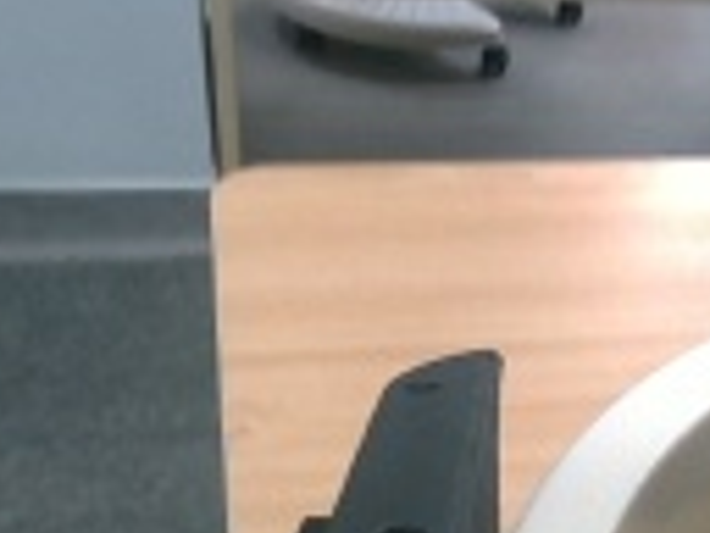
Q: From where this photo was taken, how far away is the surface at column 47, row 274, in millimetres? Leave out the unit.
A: 1544
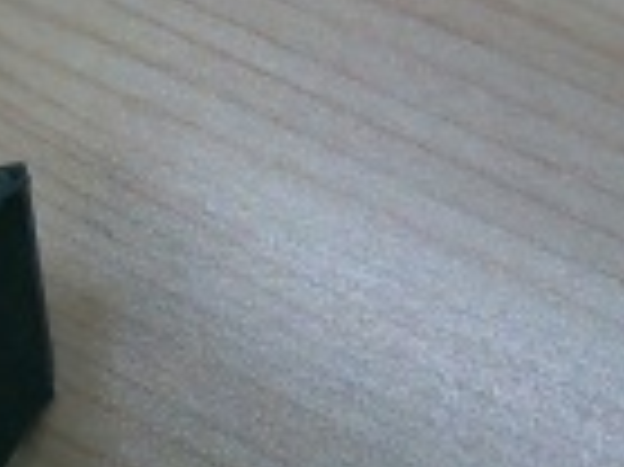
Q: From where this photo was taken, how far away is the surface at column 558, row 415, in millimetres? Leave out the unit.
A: 97
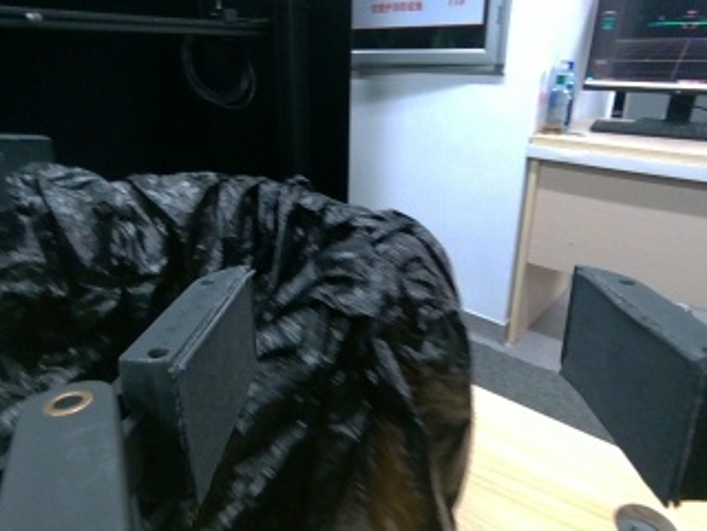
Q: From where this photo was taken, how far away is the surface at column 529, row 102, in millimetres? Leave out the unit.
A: 1372
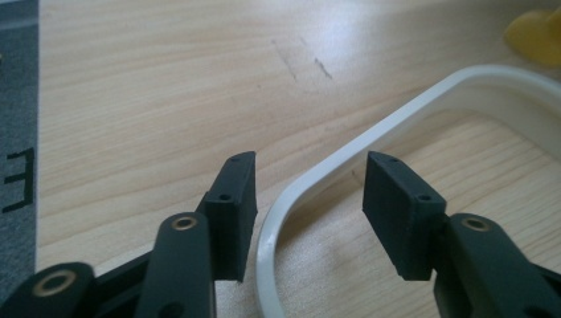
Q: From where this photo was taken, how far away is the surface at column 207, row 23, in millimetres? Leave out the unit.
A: 214
